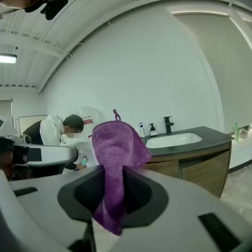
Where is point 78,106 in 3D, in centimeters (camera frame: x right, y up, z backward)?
(-86.2, 37.2, -134.5)

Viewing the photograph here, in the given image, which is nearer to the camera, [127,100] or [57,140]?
[57,140]

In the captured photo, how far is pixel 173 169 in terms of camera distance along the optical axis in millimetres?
488

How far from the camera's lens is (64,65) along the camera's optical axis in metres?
1.389

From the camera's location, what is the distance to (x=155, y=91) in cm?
88.7

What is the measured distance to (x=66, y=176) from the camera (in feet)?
0.197

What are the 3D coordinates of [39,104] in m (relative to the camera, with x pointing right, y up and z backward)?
(-3.009, 0.777, -1.928)

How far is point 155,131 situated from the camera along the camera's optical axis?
2.953 feet

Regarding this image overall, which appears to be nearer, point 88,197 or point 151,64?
point 88,197

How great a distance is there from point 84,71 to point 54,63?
1235 millimetres

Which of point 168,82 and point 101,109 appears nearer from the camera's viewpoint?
point 168,82

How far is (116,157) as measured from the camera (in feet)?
0.320

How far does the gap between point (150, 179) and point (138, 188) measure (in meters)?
0.016

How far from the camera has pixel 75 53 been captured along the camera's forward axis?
47.69 inches

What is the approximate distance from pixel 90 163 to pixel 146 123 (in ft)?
3.037

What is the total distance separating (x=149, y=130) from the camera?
3.212 ft

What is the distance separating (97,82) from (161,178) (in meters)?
1.358
